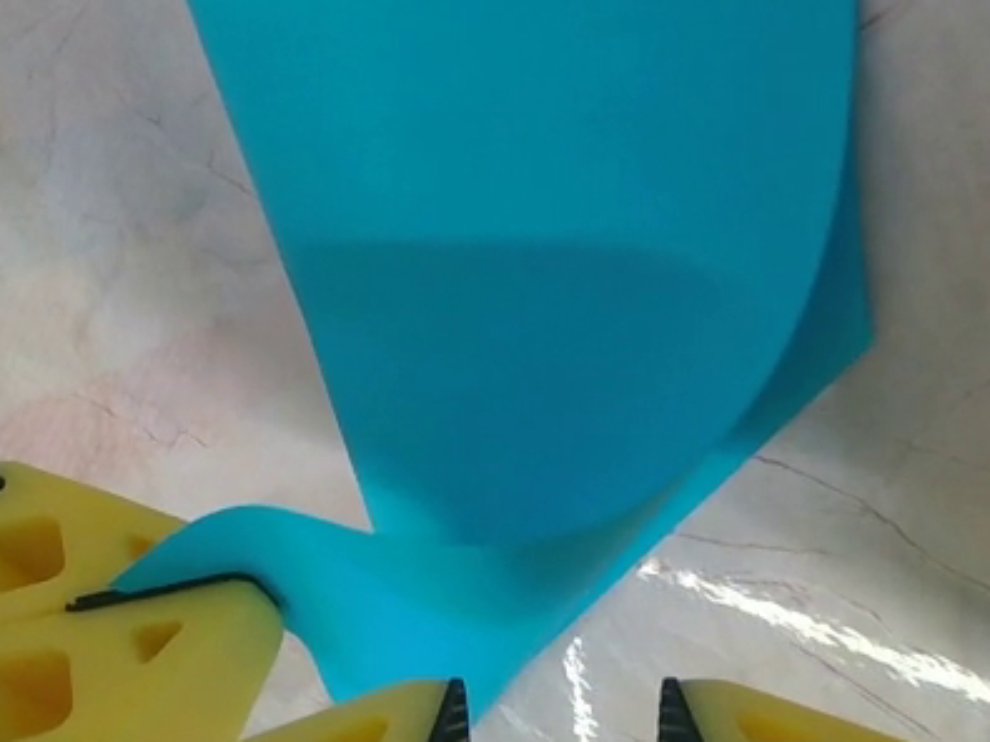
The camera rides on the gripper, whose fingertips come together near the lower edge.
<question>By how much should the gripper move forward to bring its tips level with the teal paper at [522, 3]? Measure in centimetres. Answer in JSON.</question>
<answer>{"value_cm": 3.6}</answer>
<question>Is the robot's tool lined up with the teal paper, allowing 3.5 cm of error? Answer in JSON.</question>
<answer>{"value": false}</answer>
